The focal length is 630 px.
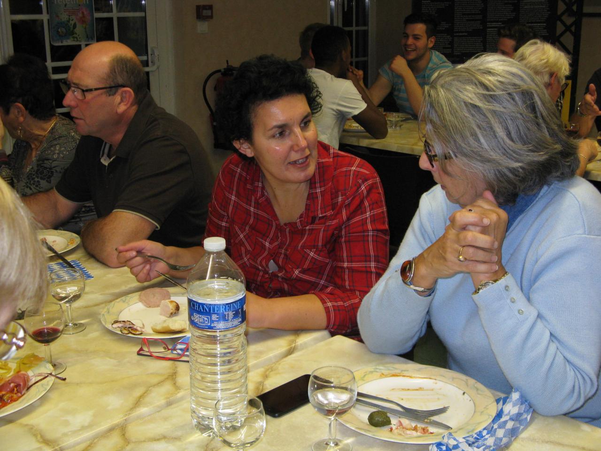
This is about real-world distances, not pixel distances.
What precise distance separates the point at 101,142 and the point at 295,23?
404 cm

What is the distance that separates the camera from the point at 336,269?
1844 millimetres

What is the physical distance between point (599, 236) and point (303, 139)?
0.89 m

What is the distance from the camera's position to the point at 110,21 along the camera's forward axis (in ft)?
16.5

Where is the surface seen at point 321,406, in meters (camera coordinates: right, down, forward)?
(0.04, 0.31, 1.07)

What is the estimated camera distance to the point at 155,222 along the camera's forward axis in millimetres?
2229

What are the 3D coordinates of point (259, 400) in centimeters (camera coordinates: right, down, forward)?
(-7, 31, 111)

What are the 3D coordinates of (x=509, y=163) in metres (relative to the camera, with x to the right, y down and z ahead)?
(0.44, -0.13, 1.34)

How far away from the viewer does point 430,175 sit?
3889mm

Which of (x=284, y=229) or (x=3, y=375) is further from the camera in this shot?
(x=284, y=229)

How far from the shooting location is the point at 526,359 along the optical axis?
4.10ft

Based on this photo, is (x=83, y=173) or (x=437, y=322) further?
(x=83, y=173)

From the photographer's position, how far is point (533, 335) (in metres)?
1.25

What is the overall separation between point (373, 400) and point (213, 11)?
4962 millimetres

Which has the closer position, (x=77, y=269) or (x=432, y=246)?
(x=432, y=246)

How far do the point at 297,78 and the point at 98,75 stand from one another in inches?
37.9

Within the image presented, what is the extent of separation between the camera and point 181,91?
18.1 feet

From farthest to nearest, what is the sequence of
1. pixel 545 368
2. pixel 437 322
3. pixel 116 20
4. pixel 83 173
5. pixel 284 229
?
pixel 116 20 → pixel 83 173 → pixel 284 229 → pixel 437 322 → pixel 545 368

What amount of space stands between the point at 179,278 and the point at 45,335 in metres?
0.59

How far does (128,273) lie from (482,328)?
3.78ft

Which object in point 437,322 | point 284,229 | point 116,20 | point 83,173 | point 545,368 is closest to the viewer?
point 545,368

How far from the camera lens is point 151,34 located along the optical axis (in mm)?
5293

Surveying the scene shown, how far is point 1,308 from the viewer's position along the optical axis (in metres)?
0.83
